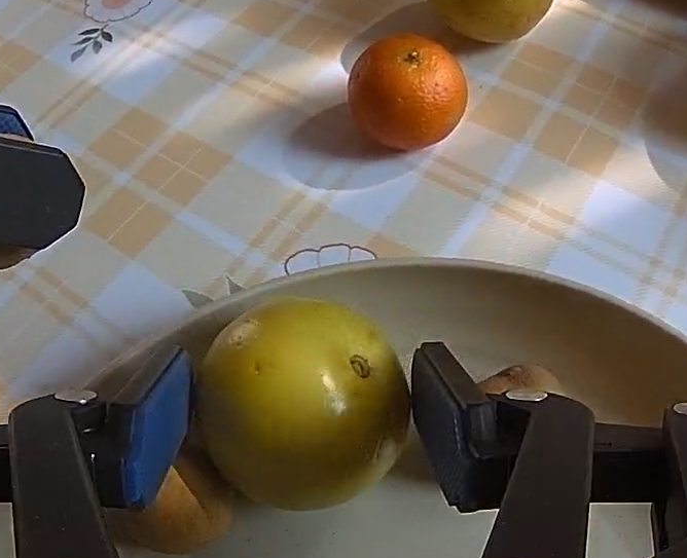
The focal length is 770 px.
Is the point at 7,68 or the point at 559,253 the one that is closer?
the point at 559,253

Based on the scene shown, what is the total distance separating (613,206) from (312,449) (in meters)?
0.141

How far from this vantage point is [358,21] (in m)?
0.285

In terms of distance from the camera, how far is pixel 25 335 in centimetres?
21.7

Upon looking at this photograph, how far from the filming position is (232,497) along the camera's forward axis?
0.177 metres

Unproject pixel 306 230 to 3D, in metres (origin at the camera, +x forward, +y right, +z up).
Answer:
(0.233, -0.011, 0.015)

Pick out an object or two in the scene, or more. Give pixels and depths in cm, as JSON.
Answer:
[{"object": "large yellow-green round fruit", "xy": [301, 403], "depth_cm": 13.3}, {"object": "cream ceramic plate", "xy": [594, 315], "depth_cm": 18.1}]

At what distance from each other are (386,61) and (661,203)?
0.323 ft

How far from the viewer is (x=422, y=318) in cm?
19.3

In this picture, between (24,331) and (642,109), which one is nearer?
(24,331)

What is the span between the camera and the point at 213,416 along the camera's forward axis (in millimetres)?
138

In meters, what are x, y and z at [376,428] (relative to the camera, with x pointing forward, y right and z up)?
(0.137, 0.006, -0.027)

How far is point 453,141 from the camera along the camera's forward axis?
24.9 cm

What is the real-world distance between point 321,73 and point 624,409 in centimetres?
16.0

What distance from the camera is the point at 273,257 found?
0.748 feet

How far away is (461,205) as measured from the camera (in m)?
0.234

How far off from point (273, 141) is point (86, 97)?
0.078m
